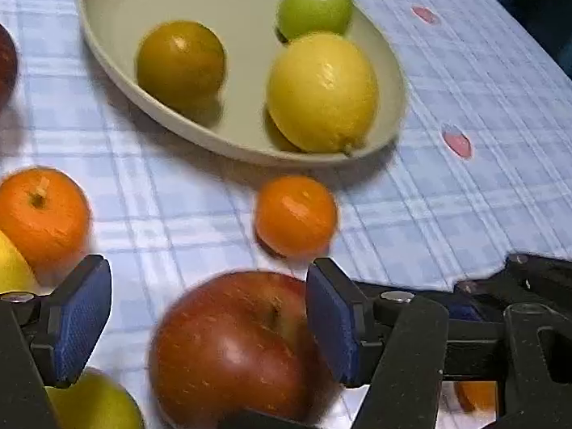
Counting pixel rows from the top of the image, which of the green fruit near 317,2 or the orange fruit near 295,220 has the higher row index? The orange fruit
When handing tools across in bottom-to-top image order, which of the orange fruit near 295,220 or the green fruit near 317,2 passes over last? The green fruit
